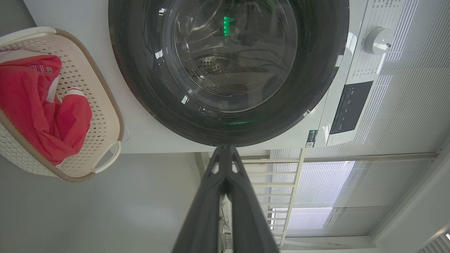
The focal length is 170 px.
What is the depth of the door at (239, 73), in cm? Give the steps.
Actual size: about 45.9 cm
Opposite edges: (122, 73), (334, 73)
Size in pixels = 334 - 122 = 212 px
Distance from the camera = focal length * actual size / size in pixels = 170 * 45.9 / 212 = 36.8 cm
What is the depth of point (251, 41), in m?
0.397
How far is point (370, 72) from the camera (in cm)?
40.1
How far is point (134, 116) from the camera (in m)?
0.485
